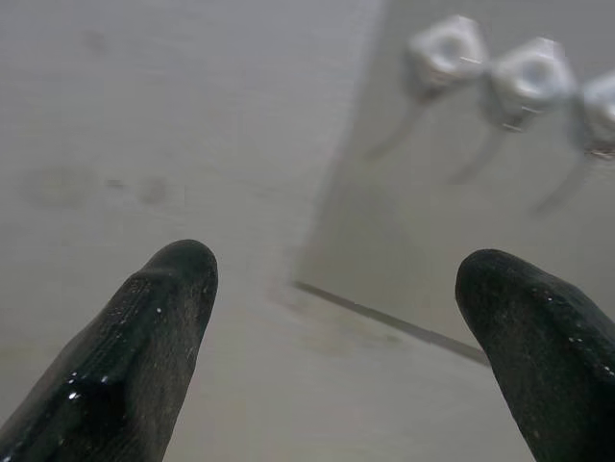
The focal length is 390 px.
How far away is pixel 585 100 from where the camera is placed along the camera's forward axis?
0.851ft

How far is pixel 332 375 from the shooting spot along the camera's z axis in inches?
13.20

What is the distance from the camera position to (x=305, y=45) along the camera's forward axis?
11.63 inches

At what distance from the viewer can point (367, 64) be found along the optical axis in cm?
28.7

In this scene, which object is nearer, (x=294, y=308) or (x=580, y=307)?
(x=580, y=307)

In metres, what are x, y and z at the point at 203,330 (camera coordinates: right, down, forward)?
(-0.026, 0.024, 0.092)

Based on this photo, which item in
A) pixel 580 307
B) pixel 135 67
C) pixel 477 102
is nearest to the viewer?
pixel 580 307

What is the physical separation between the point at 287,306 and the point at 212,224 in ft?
0.311

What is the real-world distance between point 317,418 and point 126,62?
13.69 inches

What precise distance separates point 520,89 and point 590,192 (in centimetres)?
8.5

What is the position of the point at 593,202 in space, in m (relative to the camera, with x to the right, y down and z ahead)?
(0.192, -0.017, 0.269)

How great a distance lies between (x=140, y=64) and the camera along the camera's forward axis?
1.067 feet

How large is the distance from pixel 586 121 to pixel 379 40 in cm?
15.1

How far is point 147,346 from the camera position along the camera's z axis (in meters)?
0.062

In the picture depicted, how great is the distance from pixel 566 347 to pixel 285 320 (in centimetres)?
28.6

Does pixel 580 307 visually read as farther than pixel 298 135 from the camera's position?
No

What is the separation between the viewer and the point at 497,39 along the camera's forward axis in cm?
26.4

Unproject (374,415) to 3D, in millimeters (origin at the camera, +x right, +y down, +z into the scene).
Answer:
(52, 160, 333)

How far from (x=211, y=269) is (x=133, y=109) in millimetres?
292

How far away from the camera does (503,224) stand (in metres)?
0.284

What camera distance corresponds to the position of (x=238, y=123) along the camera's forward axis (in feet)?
1.037

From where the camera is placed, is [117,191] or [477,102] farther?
[117,191]

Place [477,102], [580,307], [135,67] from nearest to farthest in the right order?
1. [580,307]
2. [477,102]
3. [135,67]
